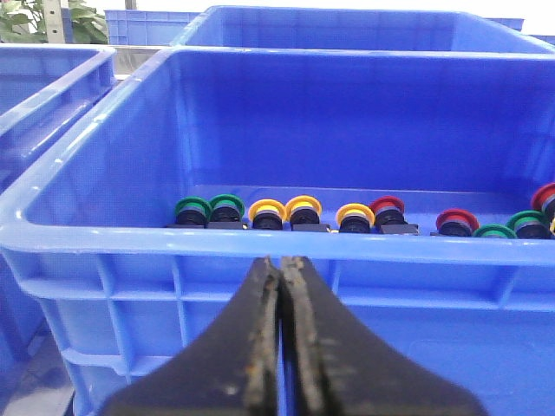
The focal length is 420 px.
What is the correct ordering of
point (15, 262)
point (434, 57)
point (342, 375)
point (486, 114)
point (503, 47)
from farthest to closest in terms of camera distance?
point (503, 47) > point (486, 114) > point (434, 57) > point (15, 262) > point (342, 375)

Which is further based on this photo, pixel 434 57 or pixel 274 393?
pixel 434 57

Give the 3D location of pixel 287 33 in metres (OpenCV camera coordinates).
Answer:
(0.016, -0.264, 0.724)

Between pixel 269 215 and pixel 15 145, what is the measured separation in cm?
21.6

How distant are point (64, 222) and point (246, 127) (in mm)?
270

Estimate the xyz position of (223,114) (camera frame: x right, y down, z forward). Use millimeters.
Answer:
(-59, -79, 456)

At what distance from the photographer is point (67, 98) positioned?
1.100ft

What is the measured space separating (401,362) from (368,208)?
0.376 meters

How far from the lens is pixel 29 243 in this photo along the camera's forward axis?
0.163 m

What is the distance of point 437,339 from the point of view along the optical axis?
0.640 ft

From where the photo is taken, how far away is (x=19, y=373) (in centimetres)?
27.9

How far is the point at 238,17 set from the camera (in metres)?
0.713

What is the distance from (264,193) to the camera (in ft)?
1.624

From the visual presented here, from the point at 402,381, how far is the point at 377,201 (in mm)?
384

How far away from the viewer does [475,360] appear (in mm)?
204

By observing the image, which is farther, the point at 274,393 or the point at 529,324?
the point at 529,324

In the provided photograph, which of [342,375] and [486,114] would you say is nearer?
[342,375]

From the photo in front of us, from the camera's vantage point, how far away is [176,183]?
1.442 ft

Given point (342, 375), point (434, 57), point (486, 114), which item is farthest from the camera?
point (486, 114)

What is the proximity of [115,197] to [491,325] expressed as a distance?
0.230 m

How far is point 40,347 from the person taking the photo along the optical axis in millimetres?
297

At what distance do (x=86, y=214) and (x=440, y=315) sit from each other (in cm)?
19.3

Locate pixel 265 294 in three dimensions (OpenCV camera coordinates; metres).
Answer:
(-0.003, 0.024, 0.096)
